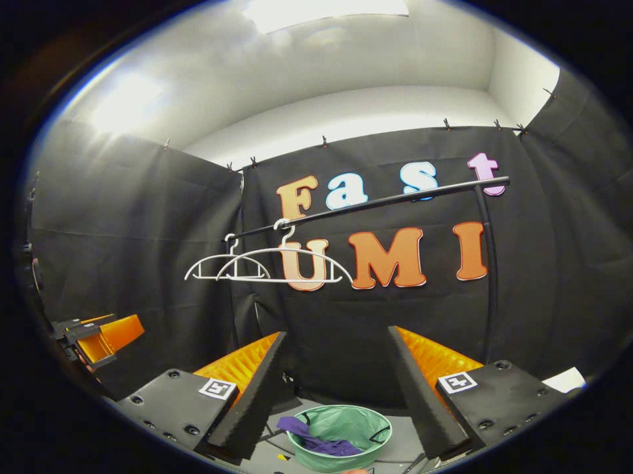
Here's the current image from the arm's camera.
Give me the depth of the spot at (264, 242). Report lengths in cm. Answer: Measured from the camera, the spot at (264, 242) is 154.2 cm away.
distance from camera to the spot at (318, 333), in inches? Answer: The spot at (318, 333) appears at a camera distance of 47.1 in.
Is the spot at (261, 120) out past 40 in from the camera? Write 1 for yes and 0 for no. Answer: 1
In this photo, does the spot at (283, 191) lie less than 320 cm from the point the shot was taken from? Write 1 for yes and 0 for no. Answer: 1
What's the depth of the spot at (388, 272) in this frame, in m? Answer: The depth of the spot at (388, 272) is 1.075 m.
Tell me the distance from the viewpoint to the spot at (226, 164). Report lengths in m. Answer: The spot at (226, 164) lies at roughly 1.972 m from the camera.
